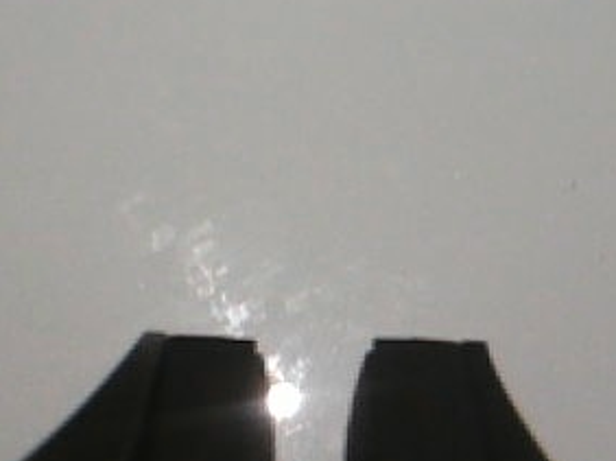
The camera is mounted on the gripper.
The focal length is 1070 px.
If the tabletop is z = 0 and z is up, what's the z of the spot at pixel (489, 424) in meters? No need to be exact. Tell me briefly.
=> It's 0.27 meters up.
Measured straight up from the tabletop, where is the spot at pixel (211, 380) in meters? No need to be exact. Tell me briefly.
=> Its height is 0.27 meters.
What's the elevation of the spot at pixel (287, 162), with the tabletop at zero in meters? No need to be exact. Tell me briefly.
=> It's 0.00 meters up.
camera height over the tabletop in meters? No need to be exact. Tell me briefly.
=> The camera is at 0.37 meters.
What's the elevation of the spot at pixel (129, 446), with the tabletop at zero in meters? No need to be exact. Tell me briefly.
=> It's 0.28 meters up.
